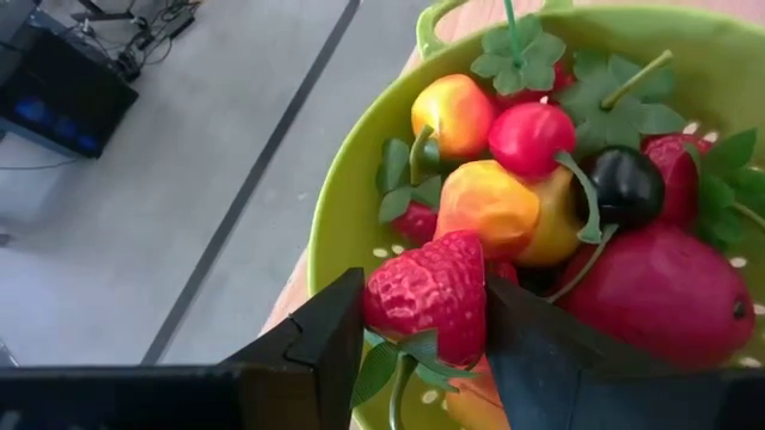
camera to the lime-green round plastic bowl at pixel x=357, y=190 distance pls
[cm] About 14.1 cm from the camera.
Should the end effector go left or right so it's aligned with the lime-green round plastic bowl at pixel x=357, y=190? Left, judging by the image.
